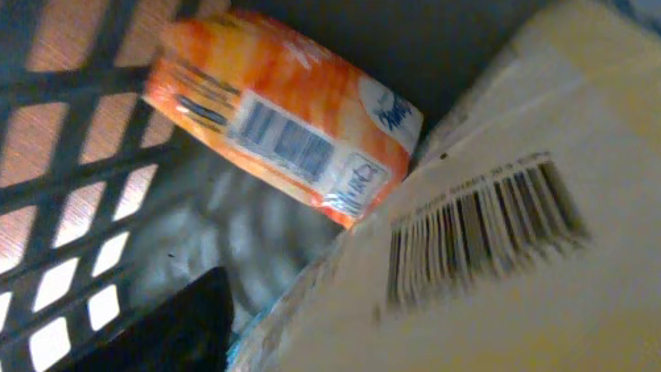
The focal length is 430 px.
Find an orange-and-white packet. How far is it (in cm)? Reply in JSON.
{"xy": [306, 123], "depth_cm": 11.6}
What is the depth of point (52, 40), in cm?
9.6
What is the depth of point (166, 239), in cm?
19.6
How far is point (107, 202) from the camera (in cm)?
15.2
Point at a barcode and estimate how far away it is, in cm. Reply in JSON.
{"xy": [269, 133], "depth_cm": 11.6}
